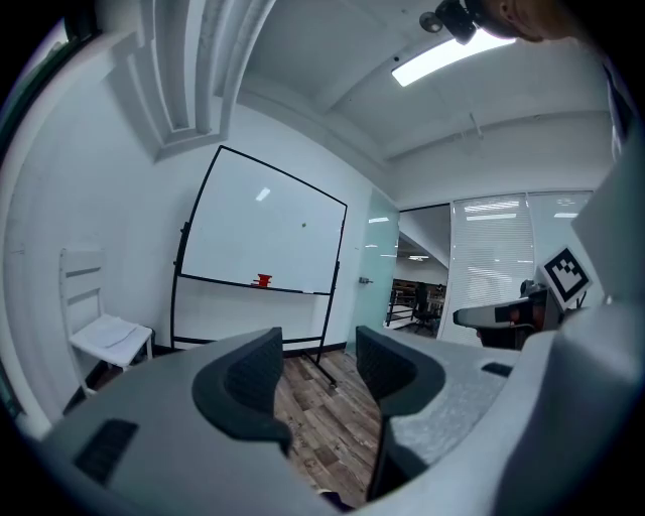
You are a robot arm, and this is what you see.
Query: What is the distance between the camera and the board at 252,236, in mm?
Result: 991 millimetres
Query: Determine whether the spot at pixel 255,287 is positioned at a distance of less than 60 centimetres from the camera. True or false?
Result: false
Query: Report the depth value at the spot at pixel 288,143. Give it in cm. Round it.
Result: 144 centimetres
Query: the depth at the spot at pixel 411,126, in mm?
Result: 1874 millimetres
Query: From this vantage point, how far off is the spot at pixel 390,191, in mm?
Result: 2741 millimetres
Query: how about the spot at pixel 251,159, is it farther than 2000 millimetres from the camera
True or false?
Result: false
